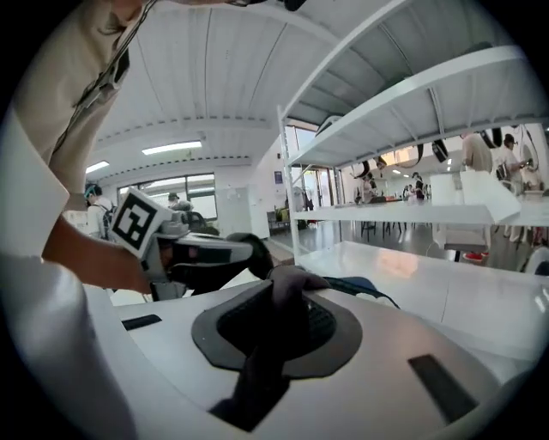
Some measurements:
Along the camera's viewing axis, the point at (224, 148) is 323.4 cm out.
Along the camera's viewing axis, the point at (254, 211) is 398.1 cm out.
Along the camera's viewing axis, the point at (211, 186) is 400.4 cm out.
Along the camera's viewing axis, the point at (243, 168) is 422.8 cm out.
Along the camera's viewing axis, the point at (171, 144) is 181.8 cm out.
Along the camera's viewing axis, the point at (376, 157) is 88.0 cm out.
